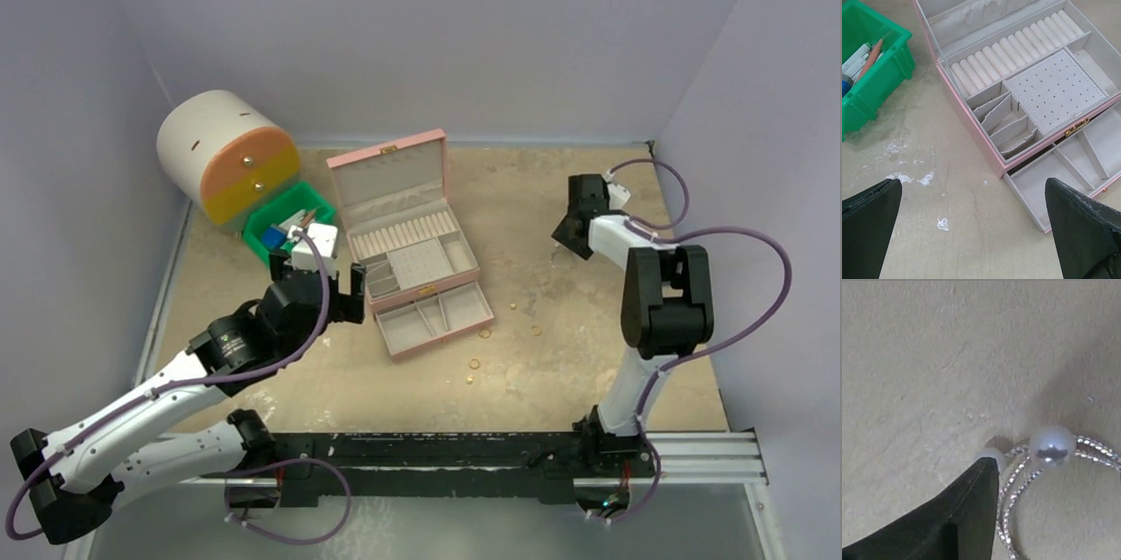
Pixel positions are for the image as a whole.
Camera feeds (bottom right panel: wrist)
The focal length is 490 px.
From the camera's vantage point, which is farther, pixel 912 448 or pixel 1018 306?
pixel 912 448

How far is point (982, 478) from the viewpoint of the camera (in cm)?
12.4

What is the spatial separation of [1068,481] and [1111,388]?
3.6cm

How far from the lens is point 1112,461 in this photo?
0.164 m

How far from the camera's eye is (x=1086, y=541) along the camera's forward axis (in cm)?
17.4

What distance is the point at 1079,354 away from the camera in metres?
0.159

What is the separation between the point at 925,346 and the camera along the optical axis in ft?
0.570

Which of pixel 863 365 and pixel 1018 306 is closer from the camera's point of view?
pixel 1018 306

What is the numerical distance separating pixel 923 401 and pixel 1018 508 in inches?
2.01

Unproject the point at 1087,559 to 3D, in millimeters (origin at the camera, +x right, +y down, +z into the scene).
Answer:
(39, 51, 176)

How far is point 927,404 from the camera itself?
17.9cm

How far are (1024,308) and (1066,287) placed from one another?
0.051 ft

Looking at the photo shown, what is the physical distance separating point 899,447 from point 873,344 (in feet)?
0.123

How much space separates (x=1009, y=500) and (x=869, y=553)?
0.326 ft

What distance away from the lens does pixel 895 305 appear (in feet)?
0.568

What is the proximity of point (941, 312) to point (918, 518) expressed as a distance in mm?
90

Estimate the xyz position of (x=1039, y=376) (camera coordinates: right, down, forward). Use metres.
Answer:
(0.020, -0.015, 0.165)

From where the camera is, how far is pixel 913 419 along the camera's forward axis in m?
0.181

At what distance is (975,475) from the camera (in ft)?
0.413

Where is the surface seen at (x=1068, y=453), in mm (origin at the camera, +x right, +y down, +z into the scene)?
(30, 11, 168)
